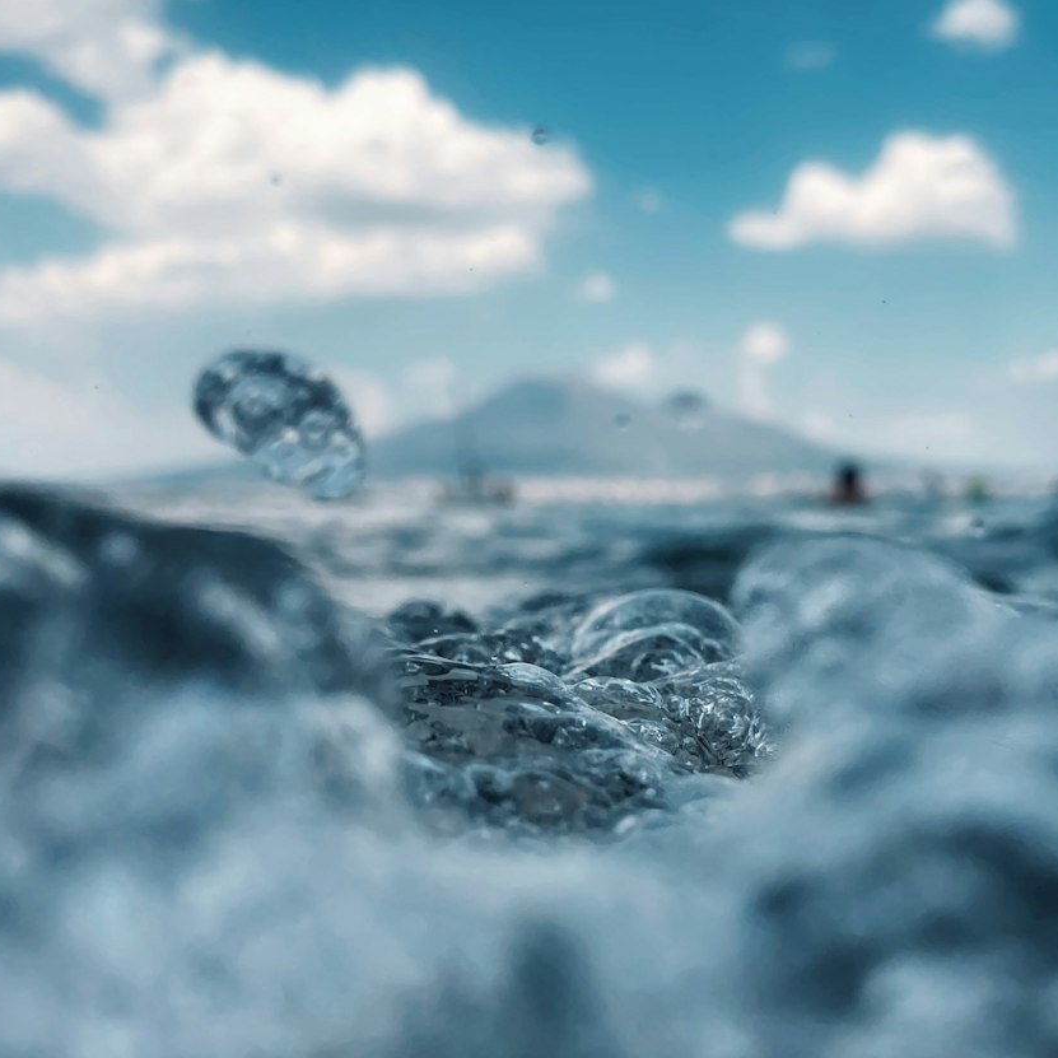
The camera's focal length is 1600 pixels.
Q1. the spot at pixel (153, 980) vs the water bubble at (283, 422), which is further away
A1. the water bubble at (283, 422)

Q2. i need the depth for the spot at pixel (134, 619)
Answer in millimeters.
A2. 100 millimeters

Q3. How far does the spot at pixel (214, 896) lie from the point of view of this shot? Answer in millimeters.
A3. 91 millimeters

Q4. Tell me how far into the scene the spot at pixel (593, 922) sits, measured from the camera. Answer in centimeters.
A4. 9.1 centimeters

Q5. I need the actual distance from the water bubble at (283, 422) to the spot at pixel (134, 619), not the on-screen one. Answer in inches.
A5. 5.7 inches

